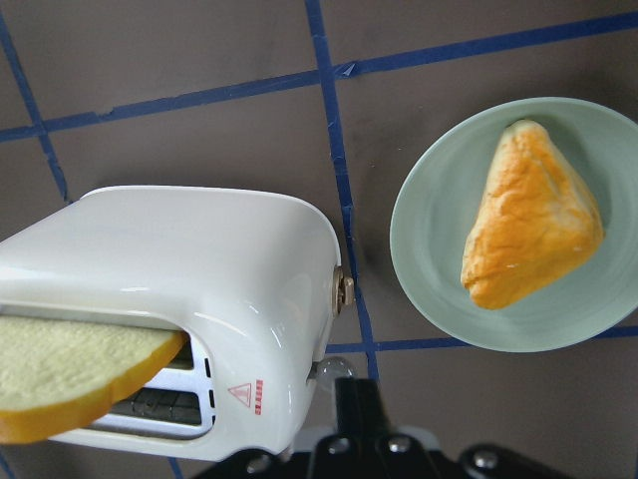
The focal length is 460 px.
How far away from the viewer does the small round knob at pixel (344, 289) sit? [inches] Round it. Reply in plain English.

The small round knob at pixel (344, 289) lies at roughly 14 in from the camera.

How far does the camera sit from point (257, 33)? [inches] Round it. Reply in plain English.

From the look of it, point (257, 33) is 13 in from the camera.

How far is the small round knob at pixel (344, 289) from point (99, 213)? [inches] Round it. Reply in plain English.

Point (99, 213) lies at a distance from the small round knob at pixel (344, 289) of about 7 in.

Could you check if point (539, 278) is closer to the camera than 6.3 in? Yes or no?

no

Can you tell me whether point (139, 353) or point (413, 49) is closer to the camera? Reply in plain English.

Looking at point (139, 353) and point (413, 49), the camera sits closer to point (139, 353).

